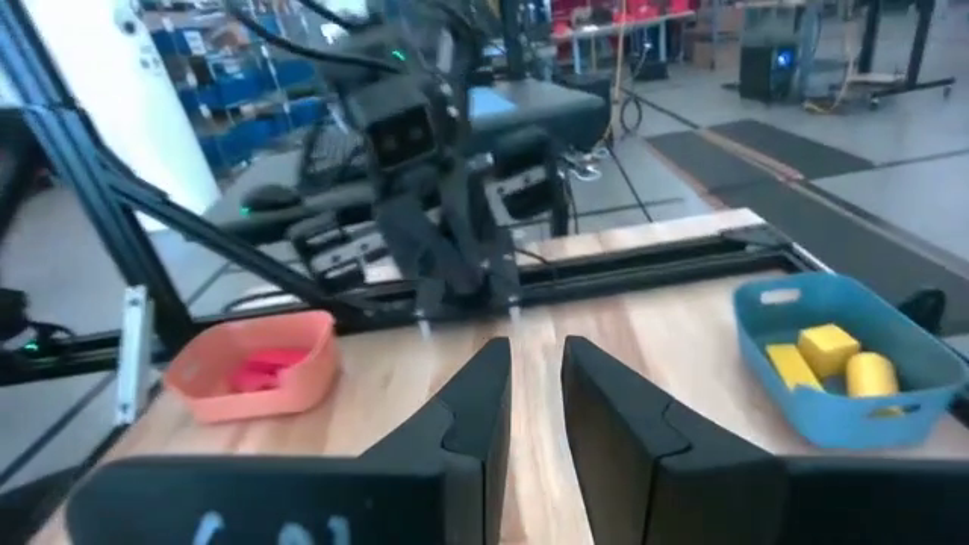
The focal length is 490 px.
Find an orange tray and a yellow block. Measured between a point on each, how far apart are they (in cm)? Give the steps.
Orange tray: at (206, 362), depth ~ 50.7 cm
Yellow block: at (825, 345), depth ~ 39.2 cm
Offset in the image plane ~ 56.8 cm
Depth offset = 50.7 - 39.2 = 11.5 cm
Straight-line distance = sqrt(offset in the image plane**2 + depth offset**2) = sqrt(56.8**2 + 11.5**2) = 58.0 cm
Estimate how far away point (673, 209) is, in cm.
284.7
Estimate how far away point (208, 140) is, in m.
4.158
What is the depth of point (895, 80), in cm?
382.4
